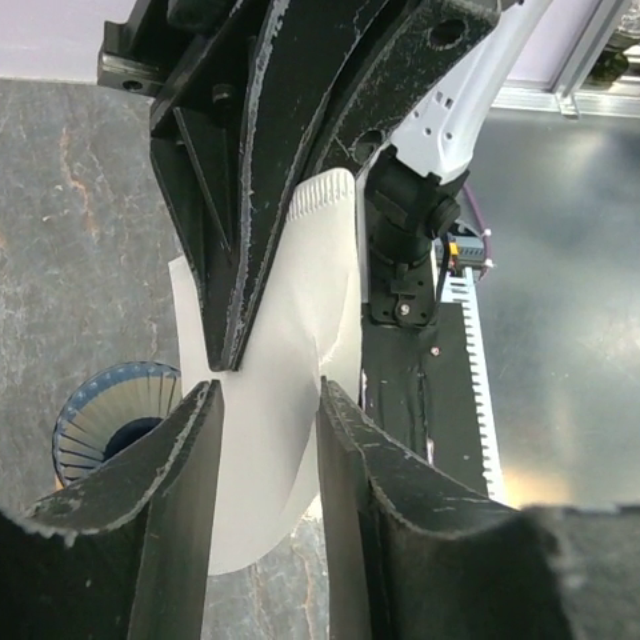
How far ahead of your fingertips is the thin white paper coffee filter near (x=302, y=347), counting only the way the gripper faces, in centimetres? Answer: Roughly 1.4 cm.
